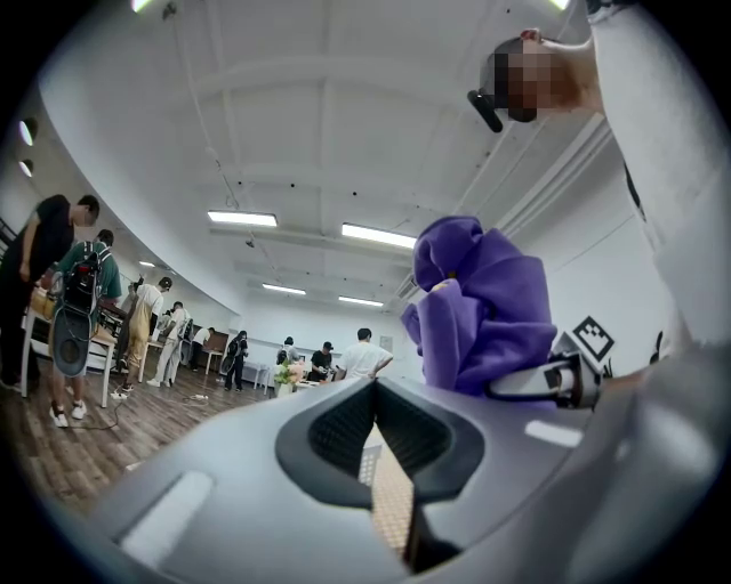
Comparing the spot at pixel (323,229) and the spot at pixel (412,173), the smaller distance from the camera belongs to the spot at pixel (412,173).
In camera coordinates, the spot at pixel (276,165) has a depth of 206 cm.
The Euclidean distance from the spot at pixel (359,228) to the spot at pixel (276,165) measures 164 cm.
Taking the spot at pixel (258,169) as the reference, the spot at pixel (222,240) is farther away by 132 cm.
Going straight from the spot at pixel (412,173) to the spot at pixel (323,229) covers 192 cm.
